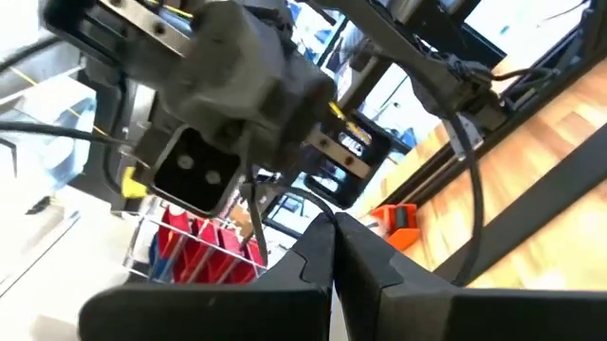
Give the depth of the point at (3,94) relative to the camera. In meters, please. Around 2.671 meters.
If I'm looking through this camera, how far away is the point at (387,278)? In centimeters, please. 6.1 centimeters or so.
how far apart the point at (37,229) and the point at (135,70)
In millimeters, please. Looks like 4598 millimeters.
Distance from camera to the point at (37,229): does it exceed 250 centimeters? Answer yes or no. yes
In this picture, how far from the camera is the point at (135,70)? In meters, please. About 0.150 meters.
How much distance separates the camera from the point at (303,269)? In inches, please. The depth is 2.5 inches.
